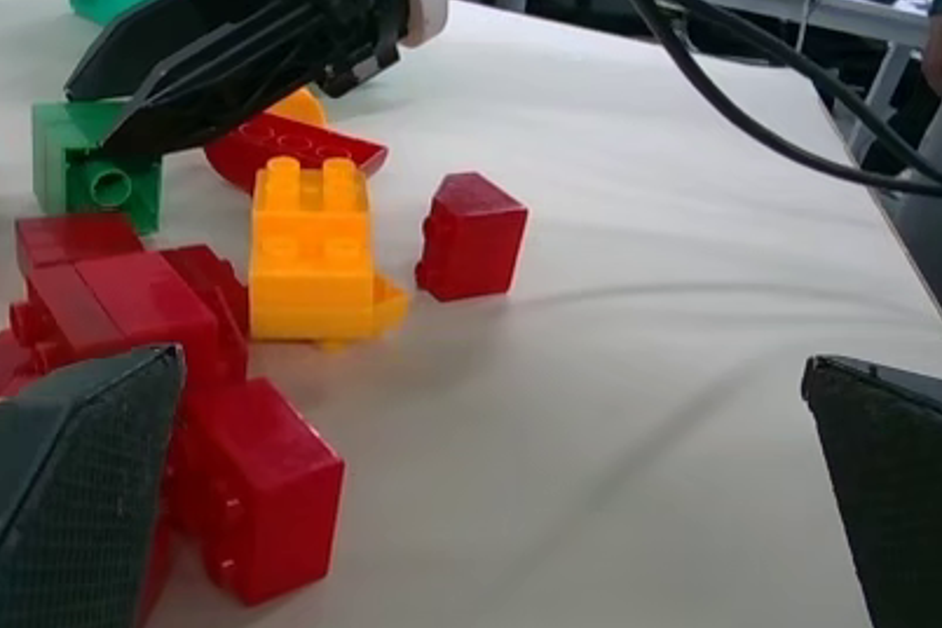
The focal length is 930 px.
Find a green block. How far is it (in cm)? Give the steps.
Position in the image: (80, 179)
Endpoints: (33, 168), (160, 168)
Apparent size = 160 - 33 = 127 px
True size ≈ 3.5 cm
Distance from the camera = focal length * true size / apparent size = 930 * 3.5 / 127 = 25.6 cm
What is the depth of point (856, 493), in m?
0.091
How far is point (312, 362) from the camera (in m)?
0.253
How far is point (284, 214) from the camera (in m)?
0.237
